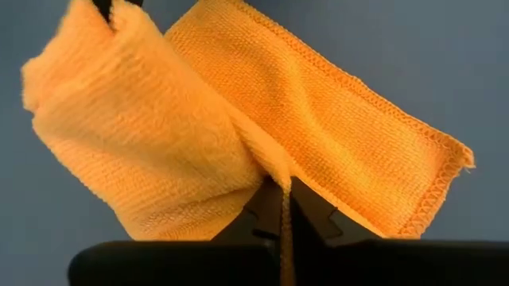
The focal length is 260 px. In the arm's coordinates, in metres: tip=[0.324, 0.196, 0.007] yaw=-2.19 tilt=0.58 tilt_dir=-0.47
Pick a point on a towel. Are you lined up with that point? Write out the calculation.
Towel: at (188, 111)
Going straight down, the gripper lands at: (282, 189)
Offset right in the image ≈ -0.032 m
Offset up in the image ≈ 0.025 m
Image right, in the arm's axes = (cos(yaw), sin(yaw)) = (cos(-2.19), sin(-2.19)) = (-0.580, -0.814)
Image up, in the arm's axes = (-sin(yaw), cos(yaw)) = (0.814, -0.580)
Move = offset right × image right + offset up × image up = -0.032 × (-0.580, -0.814) + 0.025 × (0.814, -0.580) = (0.039, 0.012) m
New position = tip + move = (0.324, 0.196) + (0.039, 0.012) = (0.363, 0.208) m
Distance to move = √(0.039² + 0.012²) = 0.041 m
Lined up (within 0.02 m)? 0.041 ≥ 0.02, so no
